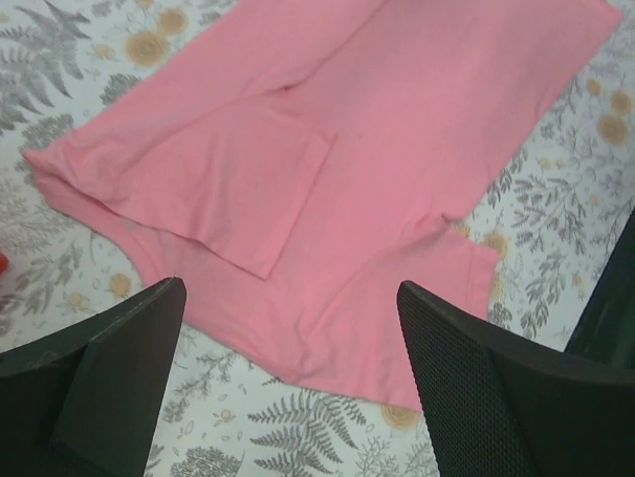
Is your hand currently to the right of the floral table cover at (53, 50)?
Yes
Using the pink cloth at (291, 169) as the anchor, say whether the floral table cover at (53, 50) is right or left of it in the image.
Left
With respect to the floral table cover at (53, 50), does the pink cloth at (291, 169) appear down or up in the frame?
Down
